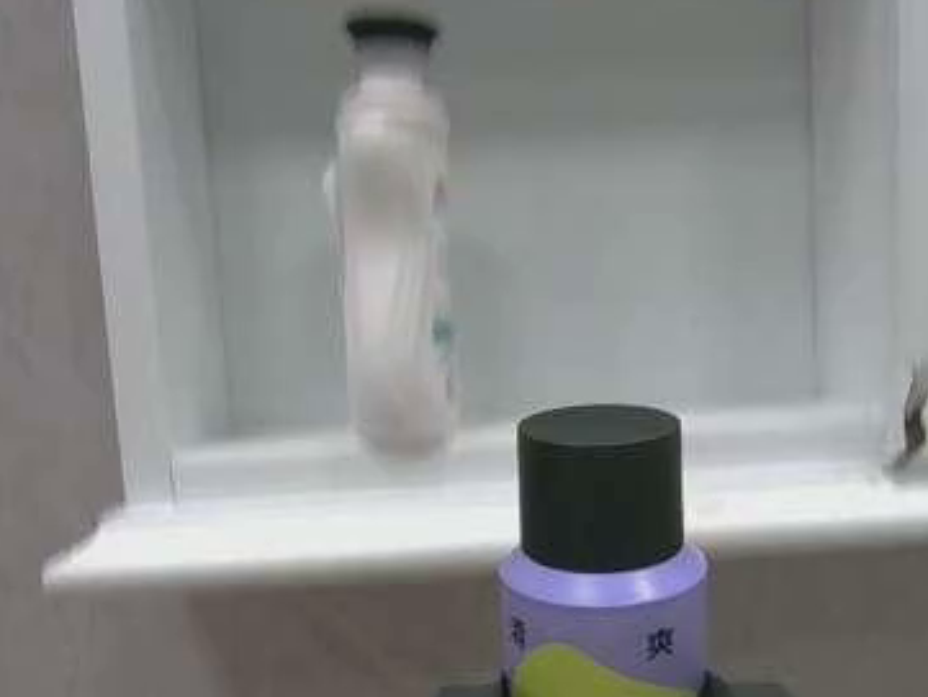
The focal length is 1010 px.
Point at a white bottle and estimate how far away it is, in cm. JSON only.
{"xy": [392, 235], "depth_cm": 34.8}
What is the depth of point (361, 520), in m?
0.360
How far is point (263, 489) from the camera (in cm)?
36.7
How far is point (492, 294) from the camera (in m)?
0.448
